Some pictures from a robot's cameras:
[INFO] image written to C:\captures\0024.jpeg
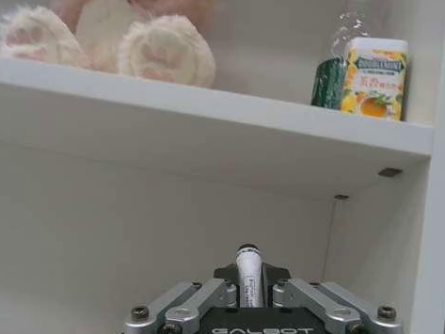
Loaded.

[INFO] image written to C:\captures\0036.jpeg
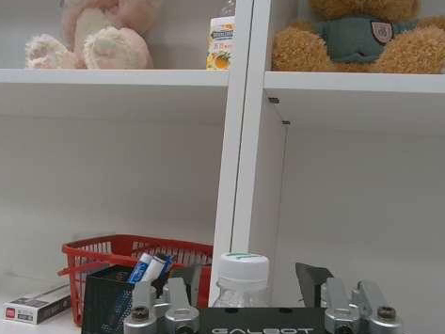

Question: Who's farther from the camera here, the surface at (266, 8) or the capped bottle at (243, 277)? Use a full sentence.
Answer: Between the surface at (266, 8) and the capped bottle at (243, 277), the greater distance from the camera belongs to the surface at (266, 8).

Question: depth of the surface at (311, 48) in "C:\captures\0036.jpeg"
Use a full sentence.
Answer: The surface at (311, 48) in "C:\captures\0036.jpeg" appears at a camera distance of 413 millimeters.

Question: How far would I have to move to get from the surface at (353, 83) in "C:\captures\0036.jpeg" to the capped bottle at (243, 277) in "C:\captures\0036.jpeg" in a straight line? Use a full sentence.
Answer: The vector from the surface at (353, 83) in "C:\captures\0036.jpeg" to the capped bottle at (243, 277) in "C:\captures\0036.jpeg" has a length of 241 millimeters.

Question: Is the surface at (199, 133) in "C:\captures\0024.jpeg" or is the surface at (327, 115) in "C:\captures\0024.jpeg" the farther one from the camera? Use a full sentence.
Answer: For the surface at (199, 133) in "C:\captures\0024.jpeg" versus the surface at (327, 115) in "C:\captures\0024.jpeg", the deeper object is the surface at (199, 133) in "C:\captures\0024.jpeg".

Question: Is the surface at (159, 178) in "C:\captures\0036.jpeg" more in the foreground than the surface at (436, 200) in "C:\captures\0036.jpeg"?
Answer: no

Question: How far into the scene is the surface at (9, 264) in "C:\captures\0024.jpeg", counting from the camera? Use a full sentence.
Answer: The range from the camera to the surface at (9, 264) in "C:\captures\0024.jpeg" is 450 millimeters.

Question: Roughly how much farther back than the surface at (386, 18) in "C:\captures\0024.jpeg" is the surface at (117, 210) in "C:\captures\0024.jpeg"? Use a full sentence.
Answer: The surface at (117, 210) in "C:\captures\0024.jpeg" is more remote from the camera than the surface at (386, 18) in "C:\captures\0024.jpeg" by 95 millimeters.

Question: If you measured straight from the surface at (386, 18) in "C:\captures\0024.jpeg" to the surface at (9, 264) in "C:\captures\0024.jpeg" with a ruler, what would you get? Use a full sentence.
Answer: The surface at (386, 18) in "C:\captures\0024.jpeg" and the surface at (9, 264) in "C:\captures\0024.jpeg" sit about 505 millimeters from each other.

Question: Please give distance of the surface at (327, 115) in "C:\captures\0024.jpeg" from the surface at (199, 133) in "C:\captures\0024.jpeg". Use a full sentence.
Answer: As the crow flies, the surface at (327, 115) in "C:\captures\0024.jpeg" to the surface at (199, 133) in "C:\captures\0024.jpeg" is 90 millimeters.

